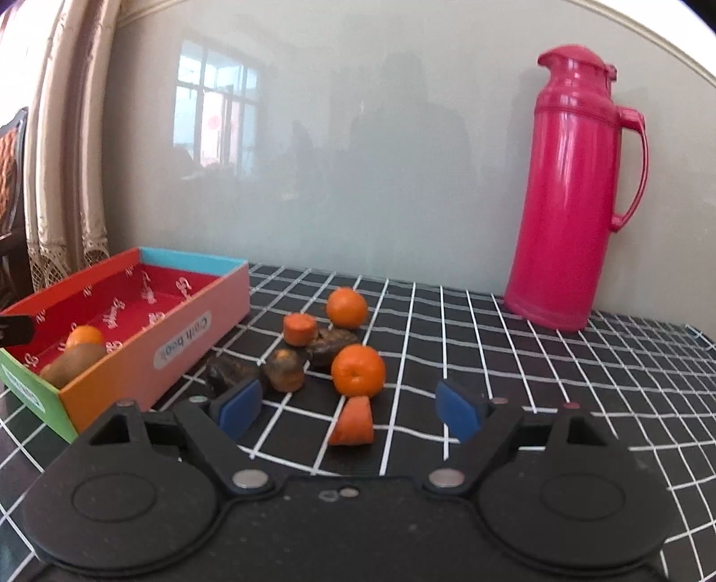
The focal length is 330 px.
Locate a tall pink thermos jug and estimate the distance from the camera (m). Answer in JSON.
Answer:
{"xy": [568, 197], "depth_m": 0.319}

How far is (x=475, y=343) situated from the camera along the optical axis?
1.069 ft

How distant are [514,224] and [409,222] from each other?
6.32 inches

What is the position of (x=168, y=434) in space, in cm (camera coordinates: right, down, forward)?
(-5.0, 3.6, 7.8)

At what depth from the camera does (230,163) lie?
1.624ft

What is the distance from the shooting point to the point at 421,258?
0.492m

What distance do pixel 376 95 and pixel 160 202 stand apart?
437mm

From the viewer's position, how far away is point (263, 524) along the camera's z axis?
1.74 inches

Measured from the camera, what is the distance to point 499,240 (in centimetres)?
45.7

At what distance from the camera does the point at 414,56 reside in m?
0.381

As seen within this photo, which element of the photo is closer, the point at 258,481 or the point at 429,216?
the point at 258,481

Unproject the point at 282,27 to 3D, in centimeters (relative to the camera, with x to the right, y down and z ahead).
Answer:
(-10.8, -44.6, 39.1)

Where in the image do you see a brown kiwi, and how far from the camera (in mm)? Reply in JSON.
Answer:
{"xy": [72, 364], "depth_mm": 157}

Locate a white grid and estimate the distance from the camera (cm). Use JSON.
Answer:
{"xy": [492, 358], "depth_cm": 30.0}

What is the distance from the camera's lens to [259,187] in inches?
19.76

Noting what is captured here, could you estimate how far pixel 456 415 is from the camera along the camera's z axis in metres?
0.110

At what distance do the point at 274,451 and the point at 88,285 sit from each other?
275mm

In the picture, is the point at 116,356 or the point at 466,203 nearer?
the point at 116,356

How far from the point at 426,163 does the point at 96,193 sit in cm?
61.6

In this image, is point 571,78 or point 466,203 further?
point 466,203
